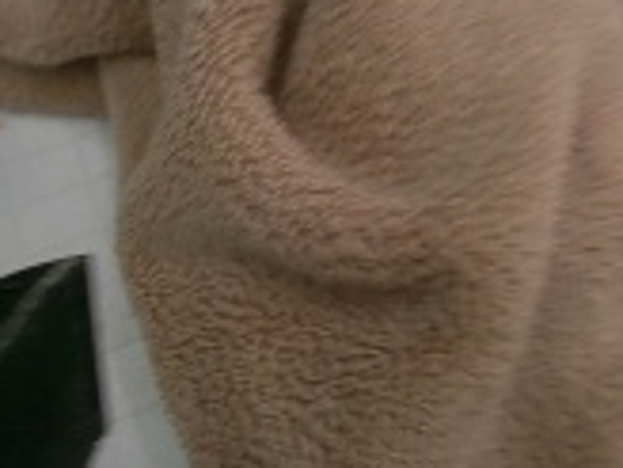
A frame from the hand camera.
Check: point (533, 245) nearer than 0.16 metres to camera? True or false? true
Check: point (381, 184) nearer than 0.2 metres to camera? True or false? true
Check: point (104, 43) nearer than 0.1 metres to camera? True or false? false
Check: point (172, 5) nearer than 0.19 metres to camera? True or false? true
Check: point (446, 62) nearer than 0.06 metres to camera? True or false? false
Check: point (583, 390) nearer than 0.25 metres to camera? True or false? true
